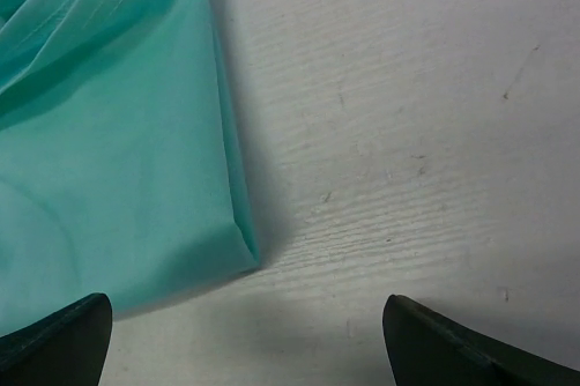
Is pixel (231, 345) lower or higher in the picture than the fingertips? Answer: Lower.
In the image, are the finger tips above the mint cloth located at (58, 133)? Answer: No.
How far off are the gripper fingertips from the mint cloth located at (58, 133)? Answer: About 15.3 centimetres.
